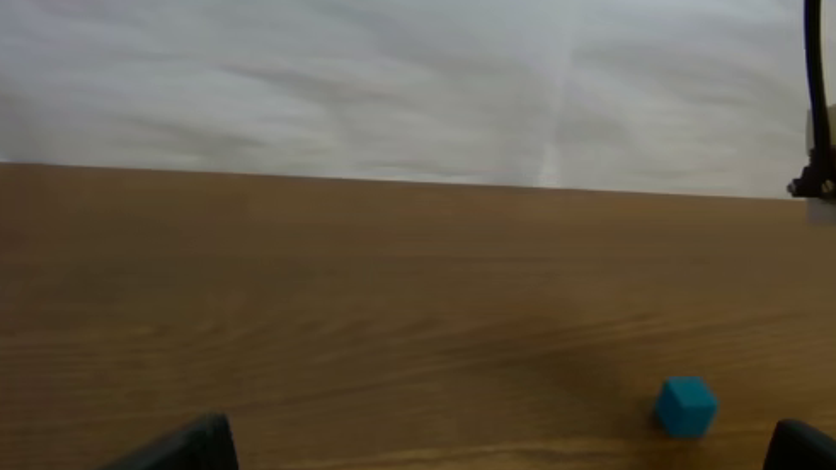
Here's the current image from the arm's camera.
With the gripper opened to 60 mm, will the separate small blue plastic cube fit between the fingers?
(1) Yes
(2) No
-> 1
What distance is the separate small blue plastic cube from the camera at?
(1) 172 mm
(2) 348 mm
-> 2
